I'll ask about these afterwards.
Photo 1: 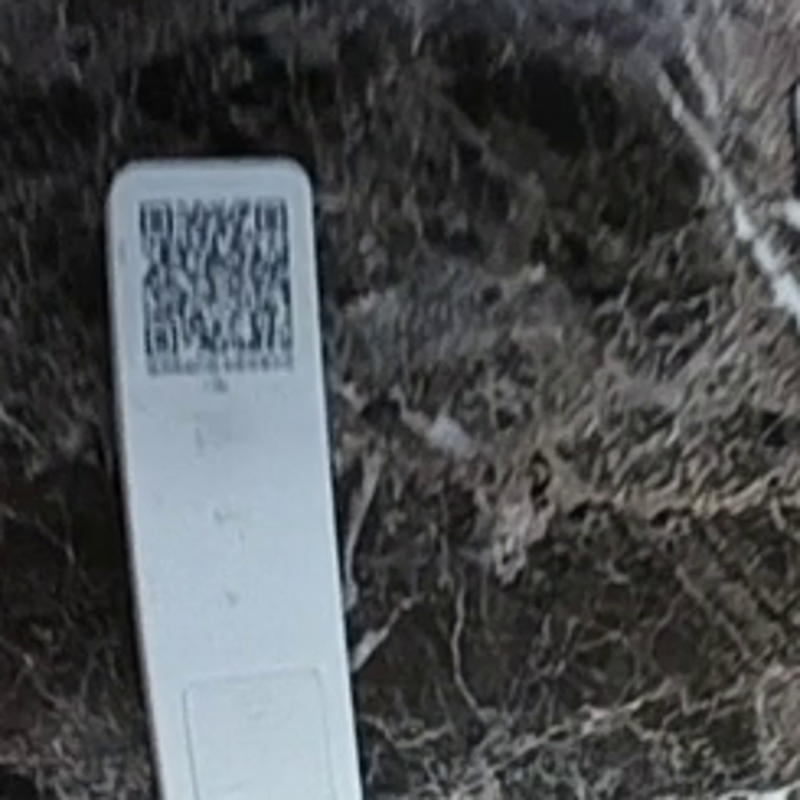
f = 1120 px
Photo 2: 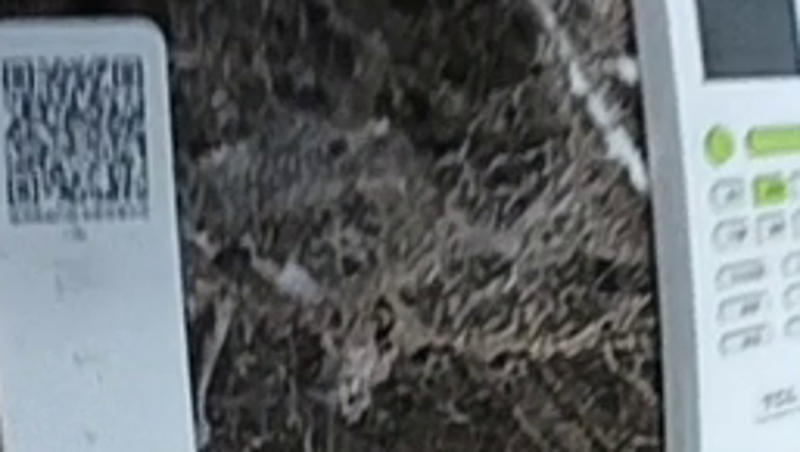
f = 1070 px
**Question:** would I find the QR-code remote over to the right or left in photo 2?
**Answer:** Left.

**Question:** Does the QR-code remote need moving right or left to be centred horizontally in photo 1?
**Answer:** Right.

